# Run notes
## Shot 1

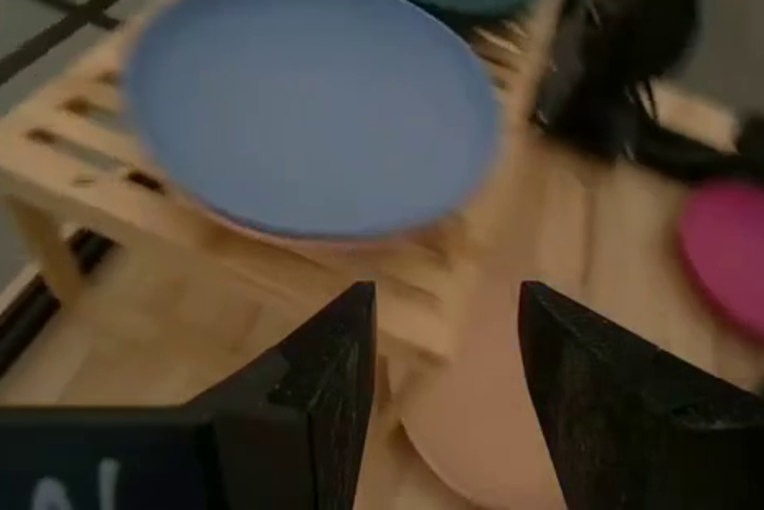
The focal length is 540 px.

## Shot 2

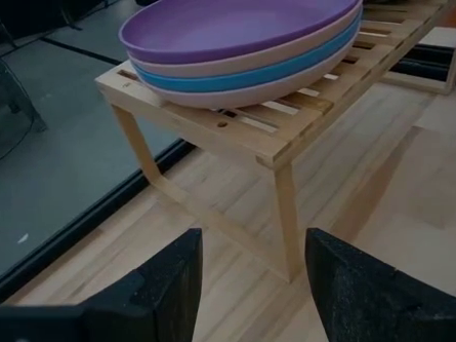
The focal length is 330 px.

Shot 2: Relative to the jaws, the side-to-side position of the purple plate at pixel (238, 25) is 0.002 m left.
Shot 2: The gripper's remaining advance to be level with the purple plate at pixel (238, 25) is 0.261 m.
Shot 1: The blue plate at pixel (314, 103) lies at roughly 0.296 m from the camera.
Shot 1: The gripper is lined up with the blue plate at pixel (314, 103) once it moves 0.063 m left and 0.015 m up.
